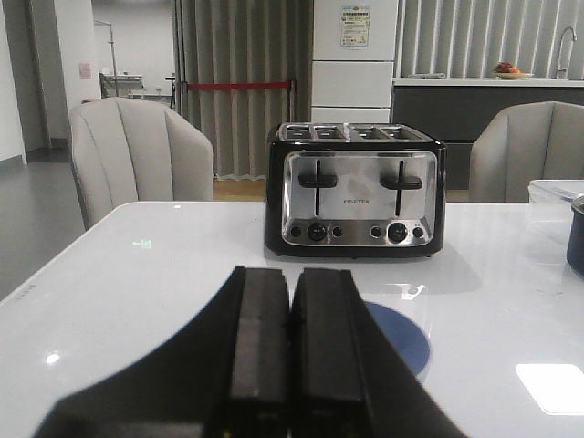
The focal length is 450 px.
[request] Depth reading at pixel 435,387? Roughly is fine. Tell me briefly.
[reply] Estimated at 40 centimeters.
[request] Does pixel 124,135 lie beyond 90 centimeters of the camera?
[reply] Yep.
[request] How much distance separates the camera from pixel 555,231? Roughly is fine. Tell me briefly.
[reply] 76 centimeters.
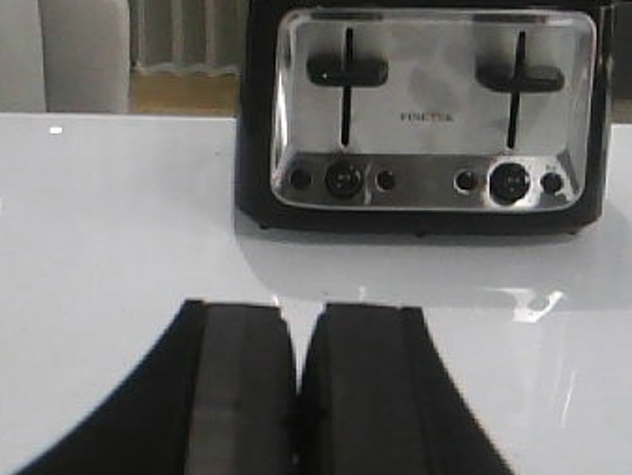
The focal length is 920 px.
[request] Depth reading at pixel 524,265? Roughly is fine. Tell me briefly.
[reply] Estimated at 62 centimeters.
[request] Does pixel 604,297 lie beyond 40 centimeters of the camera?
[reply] Yep.
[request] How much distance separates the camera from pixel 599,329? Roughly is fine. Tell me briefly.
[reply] 55 centimeters.
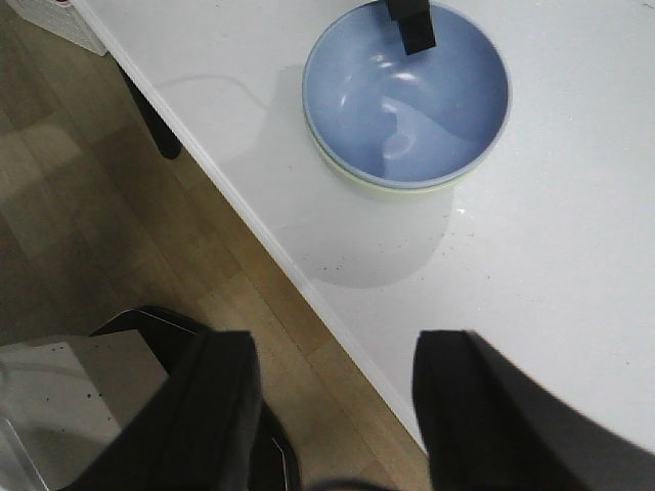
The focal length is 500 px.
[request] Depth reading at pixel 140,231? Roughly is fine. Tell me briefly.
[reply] Estimated at 121 centimeters.
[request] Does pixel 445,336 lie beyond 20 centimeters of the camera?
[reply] Nope.
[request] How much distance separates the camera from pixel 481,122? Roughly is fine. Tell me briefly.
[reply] 35 centimeters.
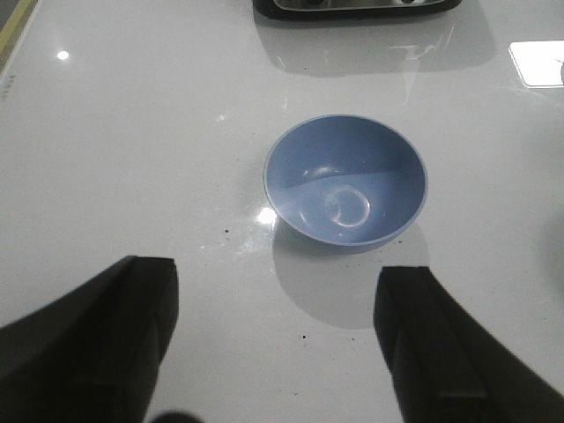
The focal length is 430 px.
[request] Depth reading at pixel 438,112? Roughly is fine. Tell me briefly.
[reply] Estimated at 47 centimeters.
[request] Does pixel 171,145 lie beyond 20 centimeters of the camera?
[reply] Yep.
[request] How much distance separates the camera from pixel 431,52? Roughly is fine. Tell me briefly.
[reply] 52 centimeters.
